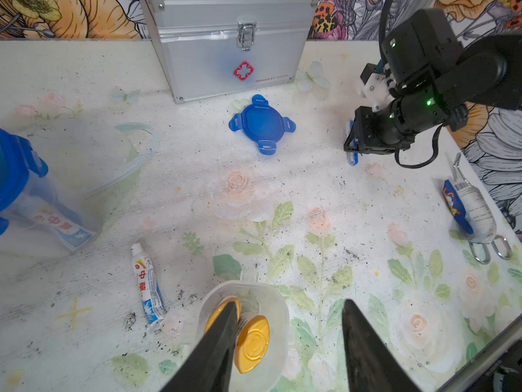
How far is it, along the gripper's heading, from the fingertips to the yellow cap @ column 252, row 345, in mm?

Around 48 mm to go.

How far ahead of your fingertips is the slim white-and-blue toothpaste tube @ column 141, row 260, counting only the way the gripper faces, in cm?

Roughly 14.9 cm.

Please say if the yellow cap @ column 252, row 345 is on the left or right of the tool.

I'd say left.

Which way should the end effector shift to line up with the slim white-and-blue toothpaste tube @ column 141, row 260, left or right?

Left, judging by the image.

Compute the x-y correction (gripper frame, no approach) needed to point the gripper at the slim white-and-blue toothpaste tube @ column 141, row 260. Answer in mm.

You'd move 191 mm left and 112 mm down.

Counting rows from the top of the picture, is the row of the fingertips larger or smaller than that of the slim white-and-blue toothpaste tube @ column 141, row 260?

The row number is larger for the fingertips.

